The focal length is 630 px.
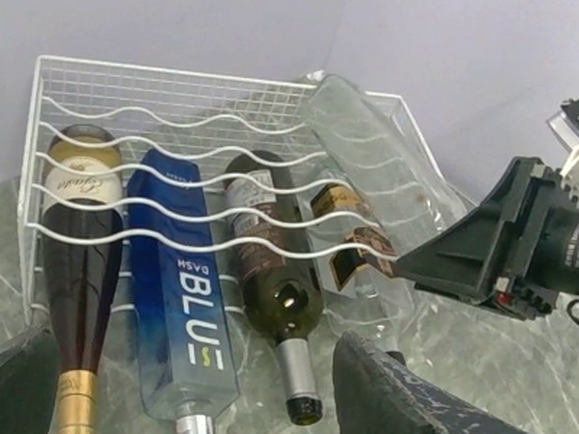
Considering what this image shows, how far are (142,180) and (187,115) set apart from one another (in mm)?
82

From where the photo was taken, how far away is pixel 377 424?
108 millimetres

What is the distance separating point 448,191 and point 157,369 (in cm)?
30.6

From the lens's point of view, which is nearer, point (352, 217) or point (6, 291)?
point (6, 291)

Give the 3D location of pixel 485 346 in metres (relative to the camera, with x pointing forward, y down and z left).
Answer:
(0.666, 0.136, -0.202)

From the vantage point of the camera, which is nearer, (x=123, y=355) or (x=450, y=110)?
(x=123, y=355)

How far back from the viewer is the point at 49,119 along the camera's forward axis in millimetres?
579

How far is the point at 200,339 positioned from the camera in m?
0.482

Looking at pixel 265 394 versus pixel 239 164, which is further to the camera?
pixel 239 164

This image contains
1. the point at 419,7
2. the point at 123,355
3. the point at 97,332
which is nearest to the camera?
the point at 97,332

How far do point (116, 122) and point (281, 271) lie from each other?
0.219m

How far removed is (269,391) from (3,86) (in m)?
0.380

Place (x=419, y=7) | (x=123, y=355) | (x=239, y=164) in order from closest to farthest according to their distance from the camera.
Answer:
1. (x=123, y=355)
2. (x=239, y=164)
3. (x=419, y=7)

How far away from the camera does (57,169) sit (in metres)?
0.567

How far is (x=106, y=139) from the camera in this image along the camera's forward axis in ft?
1.984

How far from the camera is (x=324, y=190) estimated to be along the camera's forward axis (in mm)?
655

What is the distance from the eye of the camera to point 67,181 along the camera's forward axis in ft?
1.820

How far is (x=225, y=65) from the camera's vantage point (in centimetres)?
81.1

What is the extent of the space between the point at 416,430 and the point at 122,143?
571mm

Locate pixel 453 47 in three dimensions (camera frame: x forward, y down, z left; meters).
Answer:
(0.849, -0.216, -0.207)

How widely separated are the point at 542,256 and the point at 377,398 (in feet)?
1.140

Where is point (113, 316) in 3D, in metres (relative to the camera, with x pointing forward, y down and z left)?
(0.557, 0.091, 0.162)

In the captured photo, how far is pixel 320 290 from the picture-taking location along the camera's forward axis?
58.4 cm
